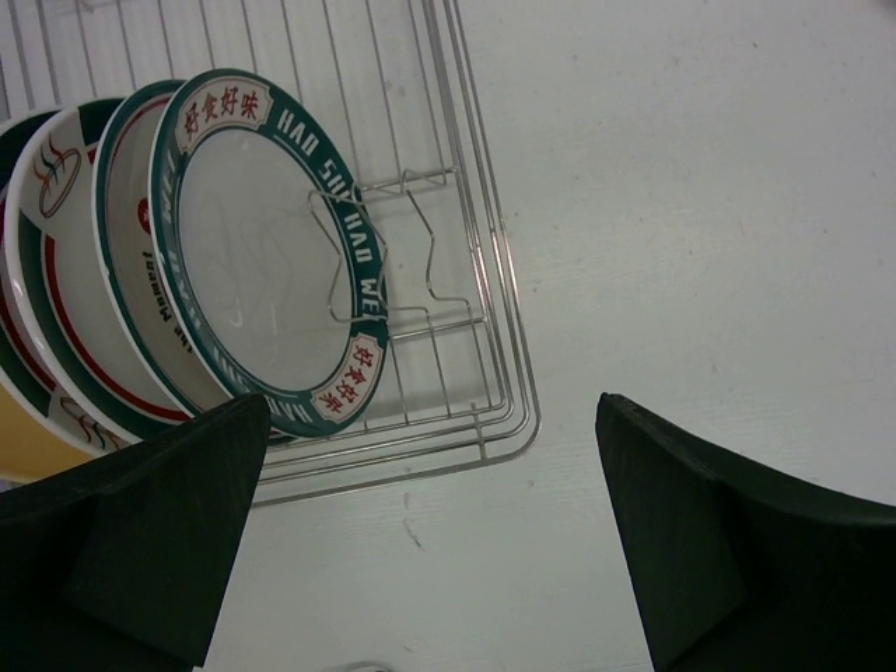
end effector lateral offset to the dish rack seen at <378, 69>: left 4.9 cm
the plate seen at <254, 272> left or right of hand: left
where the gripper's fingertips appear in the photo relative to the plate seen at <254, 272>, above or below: below
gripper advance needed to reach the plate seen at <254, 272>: 13.1 cm
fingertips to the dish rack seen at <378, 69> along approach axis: 33.4 cm
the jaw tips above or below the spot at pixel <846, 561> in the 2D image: above
